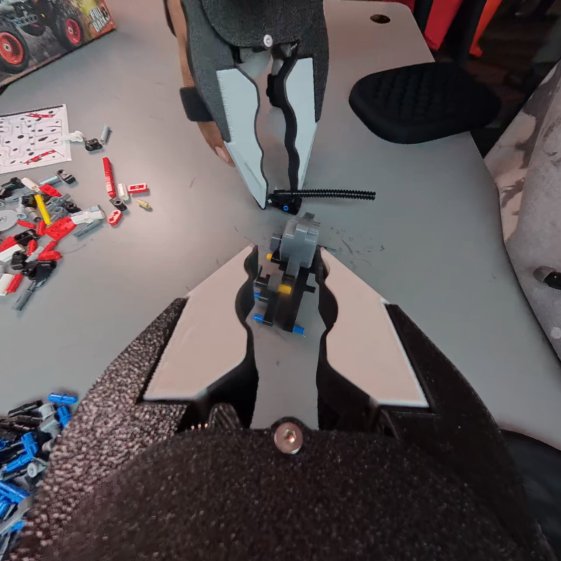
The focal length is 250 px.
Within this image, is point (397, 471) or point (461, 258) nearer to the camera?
point (397, 471)

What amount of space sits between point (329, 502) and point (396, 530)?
0.011m

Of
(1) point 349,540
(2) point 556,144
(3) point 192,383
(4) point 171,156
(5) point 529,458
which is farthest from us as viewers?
(4) point 171,156

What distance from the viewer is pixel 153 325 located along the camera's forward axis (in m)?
0.086

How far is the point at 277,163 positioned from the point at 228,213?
8.5 centimetres

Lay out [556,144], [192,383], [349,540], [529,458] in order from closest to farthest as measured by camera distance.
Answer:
1. [349,540]
2. [192,383]
3. [529,458]
4. [556,144]

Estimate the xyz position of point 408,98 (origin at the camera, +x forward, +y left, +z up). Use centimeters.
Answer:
(29.4, -15.4, 21.9)

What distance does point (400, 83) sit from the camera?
310 mm

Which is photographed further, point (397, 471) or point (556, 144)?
point (556, 144)

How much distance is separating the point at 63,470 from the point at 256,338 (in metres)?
0.141

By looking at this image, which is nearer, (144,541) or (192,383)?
(144,541)

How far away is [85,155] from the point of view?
273 mm

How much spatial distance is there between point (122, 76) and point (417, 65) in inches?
15.68

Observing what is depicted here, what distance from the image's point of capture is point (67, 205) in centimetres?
23.3

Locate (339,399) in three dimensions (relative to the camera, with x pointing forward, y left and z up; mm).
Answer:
(71, -17, -34)

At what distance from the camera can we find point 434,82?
310 mm

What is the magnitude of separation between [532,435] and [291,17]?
308mm

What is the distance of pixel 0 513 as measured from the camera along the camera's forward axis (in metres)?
0.144

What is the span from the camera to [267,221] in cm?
23.8

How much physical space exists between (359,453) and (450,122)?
14.40 inches

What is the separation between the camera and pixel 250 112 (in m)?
0.174

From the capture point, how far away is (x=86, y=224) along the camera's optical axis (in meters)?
0.232

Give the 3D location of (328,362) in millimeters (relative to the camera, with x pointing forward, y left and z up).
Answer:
(72, -14, -23)
